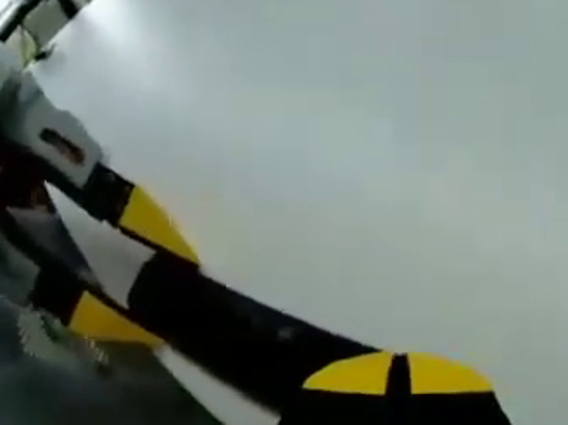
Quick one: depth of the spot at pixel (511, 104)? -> 16.2 cm
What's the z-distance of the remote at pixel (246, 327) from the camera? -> 15.6 cm
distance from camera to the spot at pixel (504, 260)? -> 13.0 cm
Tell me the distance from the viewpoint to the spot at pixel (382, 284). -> 14.8 cm
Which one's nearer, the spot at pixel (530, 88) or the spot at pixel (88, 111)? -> The spot at pixel (530, 88)
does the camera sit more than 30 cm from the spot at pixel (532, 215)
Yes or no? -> No
